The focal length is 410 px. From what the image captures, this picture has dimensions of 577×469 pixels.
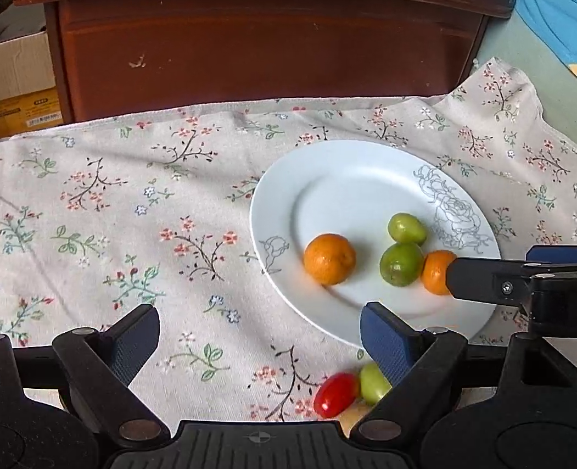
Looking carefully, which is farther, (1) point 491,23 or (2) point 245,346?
(1) point 491,23

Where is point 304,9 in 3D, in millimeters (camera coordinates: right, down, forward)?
(17, -192, 315)

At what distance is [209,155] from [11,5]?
46.0 centimetres

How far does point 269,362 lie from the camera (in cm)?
23.4

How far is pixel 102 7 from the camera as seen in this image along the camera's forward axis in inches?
9.95

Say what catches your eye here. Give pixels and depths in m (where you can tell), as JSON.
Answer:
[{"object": "small green fruit", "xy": [373, 381]}, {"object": "flowered cloth", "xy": [68, 217], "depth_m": 0.276}, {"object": "small red fruit", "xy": [336, 394], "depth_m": 0.214}]

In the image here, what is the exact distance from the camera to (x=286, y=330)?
252 mm

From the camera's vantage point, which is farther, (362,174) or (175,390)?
(362,174)

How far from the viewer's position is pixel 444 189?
347mm

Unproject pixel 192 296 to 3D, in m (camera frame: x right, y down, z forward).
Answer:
(-0.060, 0.039, 0.252)

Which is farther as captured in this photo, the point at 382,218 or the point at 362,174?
the point at 362,174

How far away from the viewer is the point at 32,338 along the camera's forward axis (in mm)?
212

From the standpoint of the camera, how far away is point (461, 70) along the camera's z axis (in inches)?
17.11

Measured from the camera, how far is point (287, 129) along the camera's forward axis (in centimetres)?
36.0

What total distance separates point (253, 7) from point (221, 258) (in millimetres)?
204

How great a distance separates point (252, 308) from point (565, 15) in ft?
1.343

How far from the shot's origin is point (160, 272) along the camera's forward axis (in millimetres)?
261

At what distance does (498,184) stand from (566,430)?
378 millimetres
